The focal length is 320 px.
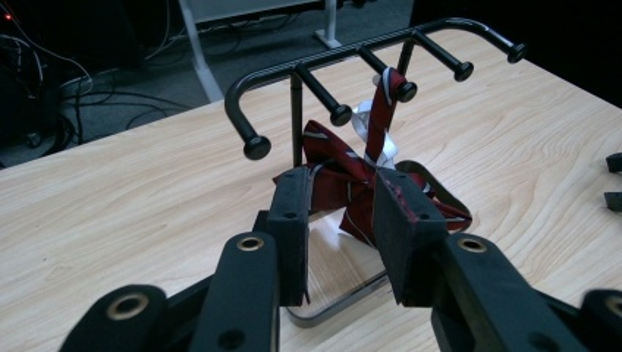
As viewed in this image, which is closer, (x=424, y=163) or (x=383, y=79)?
(x=383, y=79)

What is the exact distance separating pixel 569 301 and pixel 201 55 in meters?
1.625

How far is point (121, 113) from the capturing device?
1423 millimetres

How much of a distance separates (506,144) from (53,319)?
1.726 feet

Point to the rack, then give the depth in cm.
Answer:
[323, 62], 19.4 cm

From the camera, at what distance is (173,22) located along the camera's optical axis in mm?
1694

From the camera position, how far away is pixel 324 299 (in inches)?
10.96

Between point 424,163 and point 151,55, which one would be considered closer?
point 424,163

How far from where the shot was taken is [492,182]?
1.224ft

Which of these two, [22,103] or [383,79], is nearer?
[383,79]

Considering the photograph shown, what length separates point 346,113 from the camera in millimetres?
162

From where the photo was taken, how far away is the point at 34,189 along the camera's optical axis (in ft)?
1.192

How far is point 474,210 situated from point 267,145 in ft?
0.939

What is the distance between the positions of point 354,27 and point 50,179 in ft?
6.477

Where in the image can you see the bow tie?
[329, 156]

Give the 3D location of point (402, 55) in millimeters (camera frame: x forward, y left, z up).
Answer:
(228, -66, 87)

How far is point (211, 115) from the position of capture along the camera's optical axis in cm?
45.0

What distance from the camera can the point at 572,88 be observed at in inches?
19.45

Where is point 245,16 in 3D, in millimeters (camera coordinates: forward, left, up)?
(1911, 395, 963)
